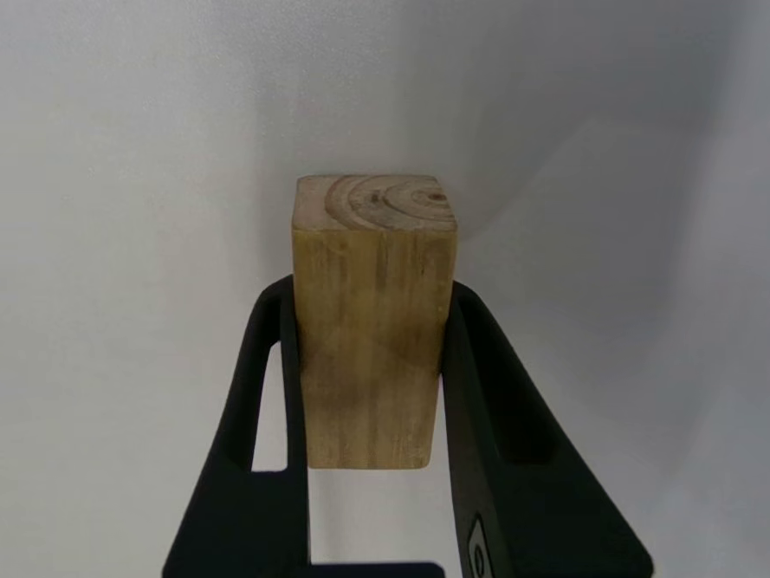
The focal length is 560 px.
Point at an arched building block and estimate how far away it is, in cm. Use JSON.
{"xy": [372, 329], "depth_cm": 10.2}
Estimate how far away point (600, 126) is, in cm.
11.3
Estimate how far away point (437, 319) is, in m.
0.10
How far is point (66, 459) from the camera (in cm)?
19.8
